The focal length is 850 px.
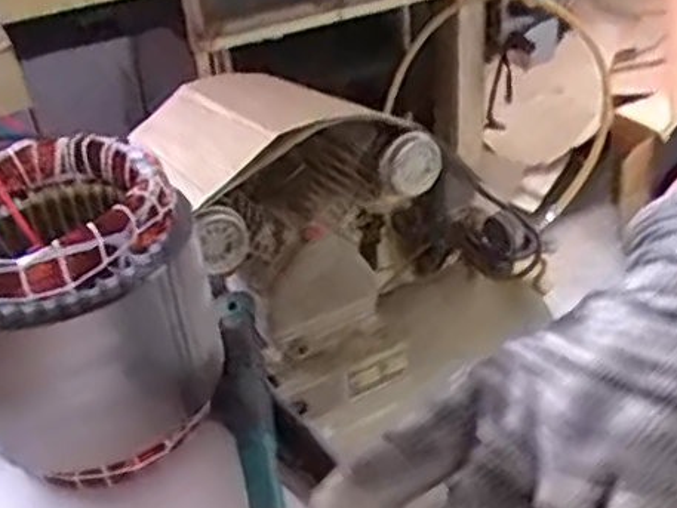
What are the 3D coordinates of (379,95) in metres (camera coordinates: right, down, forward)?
(0.076, -0.293, 1.572)

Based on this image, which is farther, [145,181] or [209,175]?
[209,175]

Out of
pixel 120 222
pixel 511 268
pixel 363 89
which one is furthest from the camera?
pixel 363 89

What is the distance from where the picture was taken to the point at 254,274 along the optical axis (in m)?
1.014

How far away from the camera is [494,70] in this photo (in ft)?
5.194

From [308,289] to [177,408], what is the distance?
581mm

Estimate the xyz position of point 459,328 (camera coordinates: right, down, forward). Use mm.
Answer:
(179, 110, 1270)

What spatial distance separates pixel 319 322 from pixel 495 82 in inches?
27.55

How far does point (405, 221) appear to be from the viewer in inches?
55.80

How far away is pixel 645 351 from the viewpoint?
0.215 meters

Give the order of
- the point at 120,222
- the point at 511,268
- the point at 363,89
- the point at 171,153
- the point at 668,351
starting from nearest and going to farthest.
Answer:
the point at 668,351 → the point at 120,222 → the point at 171,153 → the point at 511,268 → the point at 363,89

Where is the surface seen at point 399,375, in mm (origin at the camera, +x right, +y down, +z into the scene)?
(85, 171, 1202)

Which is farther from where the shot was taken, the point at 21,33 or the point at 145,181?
the point at 21,33

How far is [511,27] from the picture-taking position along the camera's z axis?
1.483m

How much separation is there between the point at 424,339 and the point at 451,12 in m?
0.619

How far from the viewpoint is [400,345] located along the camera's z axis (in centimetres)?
119.9

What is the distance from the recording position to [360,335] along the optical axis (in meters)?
1.168

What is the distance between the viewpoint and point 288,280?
42.20 inches

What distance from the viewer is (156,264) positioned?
1.444ft

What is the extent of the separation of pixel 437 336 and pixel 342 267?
199 millimetres

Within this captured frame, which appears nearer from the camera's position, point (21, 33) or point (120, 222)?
point (120, 222)

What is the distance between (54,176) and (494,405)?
1.201 ft

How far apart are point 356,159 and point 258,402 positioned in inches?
26.05
